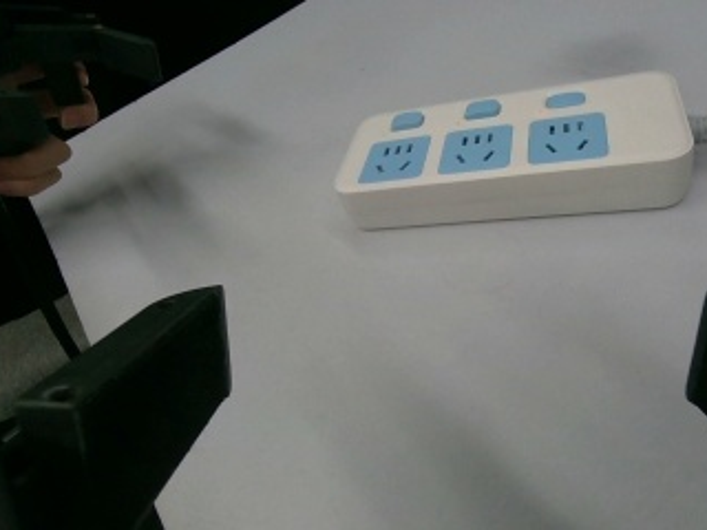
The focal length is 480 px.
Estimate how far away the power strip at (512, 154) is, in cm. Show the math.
Actual span ≈ 16.3 cm
Edge pixels: (339, 174), (690, 135)
Span in the image = sqrt((690 - 339)^2 + (174 - 135)^2) = 353 px
Depth = focal length * actual span / span in the image = 480 * 16.3 / 353 = 22.2 cm
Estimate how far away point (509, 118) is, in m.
0.24
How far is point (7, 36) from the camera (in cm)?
29.2
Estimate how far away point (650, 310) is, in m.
0.18
